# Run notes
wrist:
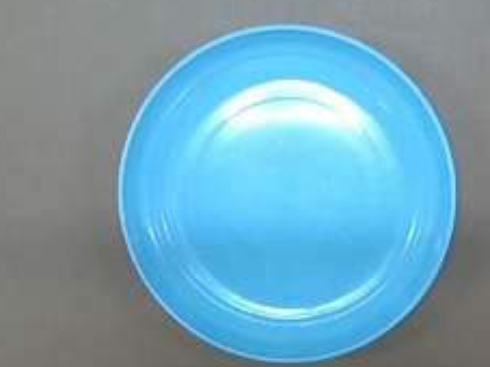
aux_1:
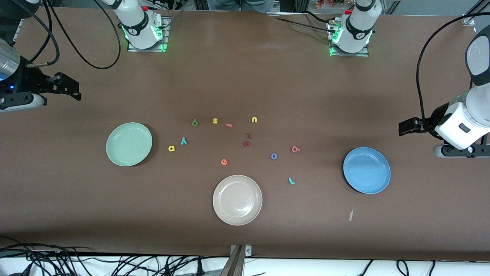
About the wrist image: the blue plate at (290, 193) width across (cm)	20
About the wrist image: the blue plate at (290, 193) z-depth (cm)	51
